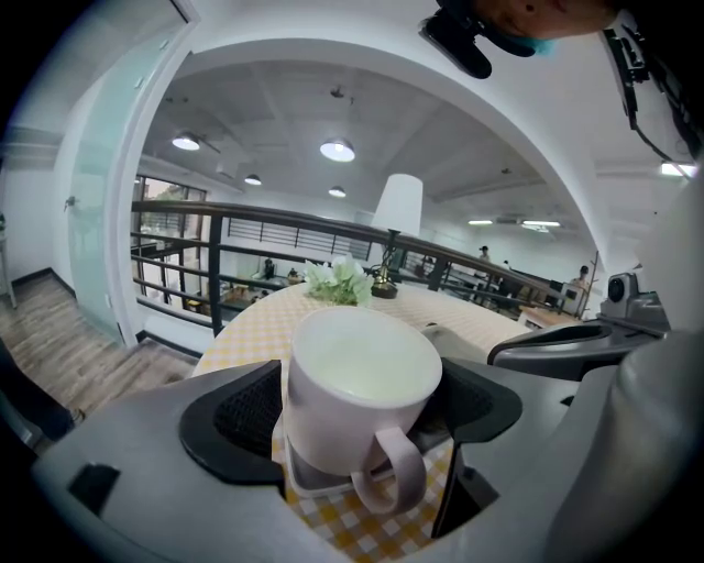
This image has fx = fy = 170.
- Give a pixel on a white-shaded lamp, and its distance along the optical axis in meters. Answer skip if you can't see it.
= (395, 209), 0.45 m
